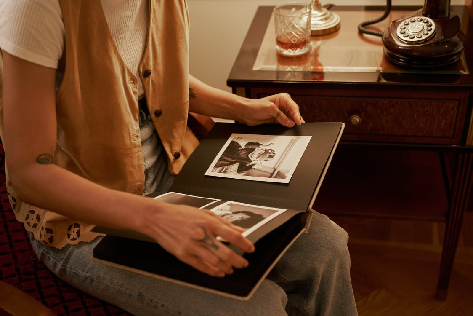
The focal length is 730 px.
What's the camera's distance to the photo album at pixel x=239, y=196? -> 1.15 metres
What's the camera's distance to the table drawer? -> 1.42 metres
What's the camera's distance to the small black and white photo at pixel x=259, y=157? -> 1.23 metres
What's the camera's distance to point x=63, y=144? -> 1.19 metres
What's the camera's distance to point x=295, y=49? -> 1.49 metres
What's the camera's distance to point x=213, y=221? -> 0.99 metres
